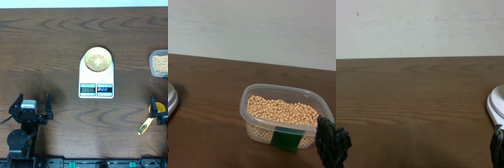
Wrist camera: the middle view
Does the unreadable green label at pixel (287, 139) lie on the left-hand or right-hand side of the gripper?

Easy: right.

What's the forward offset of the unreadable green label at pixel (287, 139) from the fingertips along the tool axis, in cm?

Around 12 centimetres forward.

